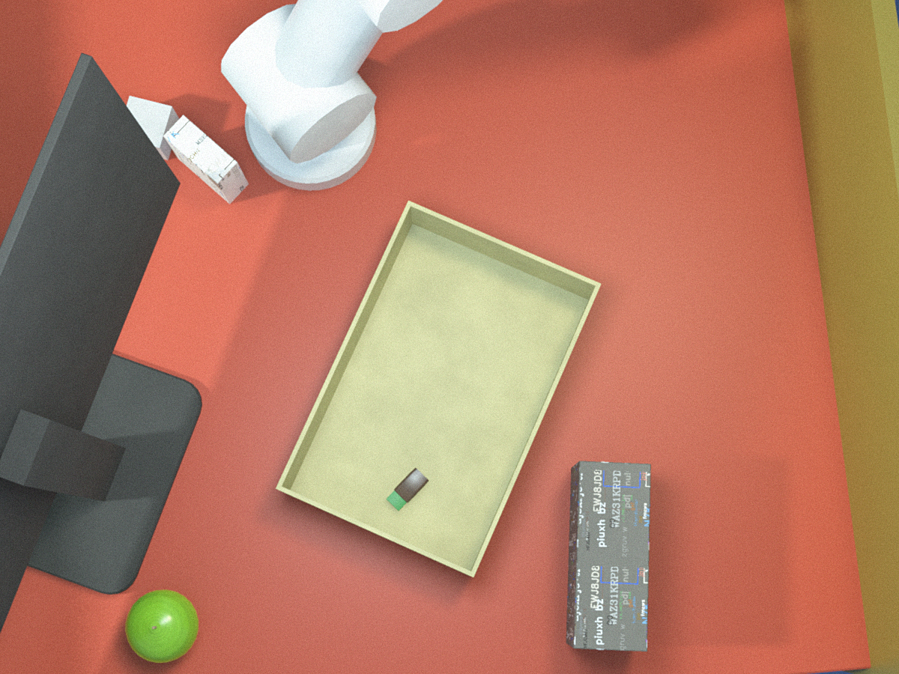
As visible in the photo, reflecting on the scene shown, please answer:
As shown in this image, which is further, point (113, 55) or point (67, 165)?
point (113, 55)

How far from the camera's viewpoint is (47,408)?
1212 millimetres

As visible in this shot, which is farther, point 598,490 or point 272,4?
point 272,4

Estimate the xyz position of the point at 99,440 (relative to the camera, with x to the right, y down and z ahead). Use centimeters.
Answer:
(-31.6, 9.4, 130.3)

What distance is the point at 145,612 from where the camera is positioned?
133.3cm

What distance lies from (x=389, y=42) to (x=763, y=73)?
1.261 ft

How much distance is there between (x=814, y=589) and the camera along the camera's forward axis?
4.576 feet

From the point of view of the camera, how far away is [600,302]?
1440 mm

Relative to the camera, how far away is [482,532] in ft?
4.595

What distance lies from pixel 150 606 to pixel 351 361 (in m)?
0.303

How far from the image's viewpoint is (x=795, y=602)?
1393 mm

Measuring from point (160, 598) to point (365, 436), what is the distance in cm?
24.8

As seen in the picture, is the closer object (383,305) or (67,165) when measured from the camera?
(67,165)

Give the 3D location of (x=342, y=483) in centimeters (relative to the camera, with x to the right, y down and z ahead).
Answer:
(-10.4, 14.3, 140.8)

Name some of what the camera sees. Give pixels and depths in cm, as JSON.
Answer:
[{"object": "monitor", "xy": [68, 346], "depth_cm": 121.0}]

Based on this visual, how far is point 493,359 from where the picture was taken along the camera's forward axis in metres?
1.428

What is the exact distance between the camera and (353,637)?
4.553ft

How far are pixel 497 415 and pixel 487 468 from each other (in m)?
0.053
